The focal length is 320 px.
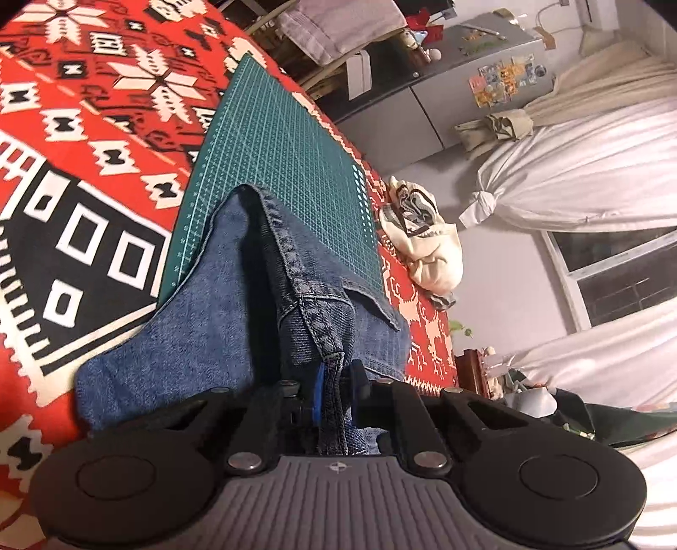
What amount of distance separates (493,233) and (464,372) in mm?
838

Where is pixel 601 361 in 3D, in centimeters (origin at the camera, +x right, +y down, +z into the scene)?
(108.2, 27.9, 93.5)

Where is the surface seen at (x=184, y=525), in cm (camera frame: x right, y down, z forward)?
(-2.6, 3.9, 3.8)

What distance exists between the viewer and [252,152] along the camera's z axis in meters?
0.269

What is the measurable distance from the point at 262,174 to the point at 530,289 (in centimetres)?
140.6

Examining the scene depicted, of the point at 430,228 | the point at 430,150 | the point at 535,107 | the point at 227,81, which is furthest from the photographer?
the point at 430,150

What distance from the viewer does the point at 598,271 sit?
1.171 metres

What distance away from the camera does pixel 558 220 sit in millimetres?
1192

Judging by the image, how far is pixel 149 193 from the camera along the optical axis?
0.164 m

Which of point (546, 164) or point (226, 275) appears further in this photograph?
point (546, 164)

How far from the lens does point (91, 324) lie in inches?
4.54

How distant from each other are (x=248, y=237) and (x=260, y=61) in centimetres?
32.8

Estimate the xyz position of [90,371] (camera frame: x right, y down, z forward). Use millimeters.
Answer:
(-99, 31, 93)

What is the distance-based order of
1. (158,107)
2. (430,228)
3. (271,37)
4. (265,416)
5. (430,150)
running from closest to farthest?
(265,416) < (158,107) < (430,228) < (271,37) < (430,150)

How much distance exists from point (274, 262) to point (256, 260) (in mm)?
22

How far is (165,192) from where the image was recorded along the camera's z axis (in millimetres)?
175

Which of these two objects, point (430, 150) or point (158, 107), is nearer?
point (158, 107)

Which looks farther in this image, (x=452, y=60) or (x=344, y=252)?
(x=452, y=60)

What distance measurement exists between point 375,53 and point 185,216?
1.606m

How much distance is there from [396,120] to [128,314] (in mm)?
1717

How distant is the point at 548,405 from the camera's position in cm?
75.3

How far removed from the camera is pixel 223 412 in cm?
8.0

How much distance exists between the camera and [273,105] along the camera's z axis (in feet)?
1.092
